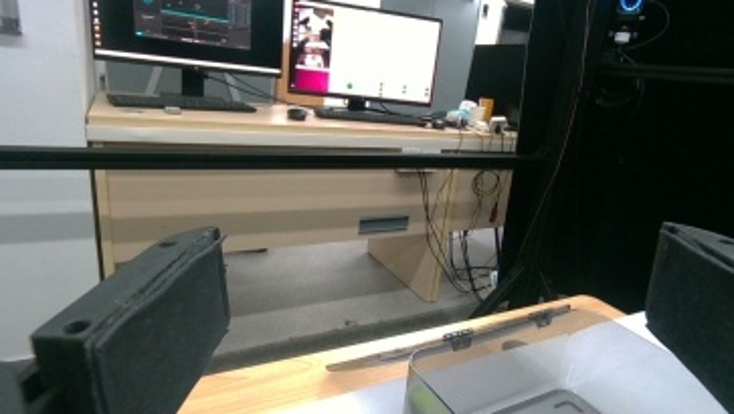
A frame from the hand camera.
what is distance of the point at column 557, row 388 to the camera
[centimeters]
That's 45.7 cm.
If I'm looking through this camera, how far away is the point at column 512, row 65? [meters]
About 1.993 m from the camera.
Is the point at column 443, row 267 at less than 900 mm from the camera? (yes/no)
No
